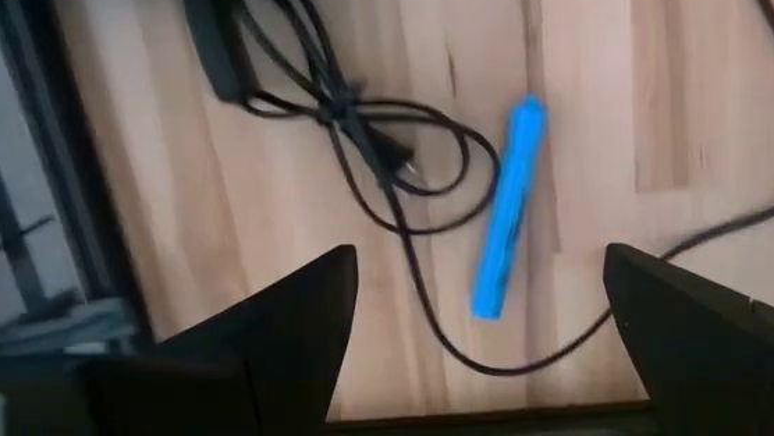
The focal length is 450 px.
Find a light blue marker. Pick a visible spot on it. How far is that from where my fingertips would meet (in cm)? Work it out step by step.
Where the fingertips would meet: pixel (486, 268), depth ≈ 11.0 cm
Light blue marker: pixel (529, 114), depth ≈ 22.2 cm
Ahead = object depth - fingertip depth = 22.2 - 11.0 = 11.2 cm
Right of the fingertips ≈ 3.2 cm
Down from the fingertips ≈ -5.6 cm
Total distance = sqrt(ahead^2 + right^2 + down^2) = sqrt(11.2^2 + 3.2^2 + (-5.6)^2) = 12.9 cm
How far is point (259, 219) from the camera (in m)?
0.258
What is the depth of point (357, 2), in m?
0.226
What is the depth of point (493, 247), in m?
0.242
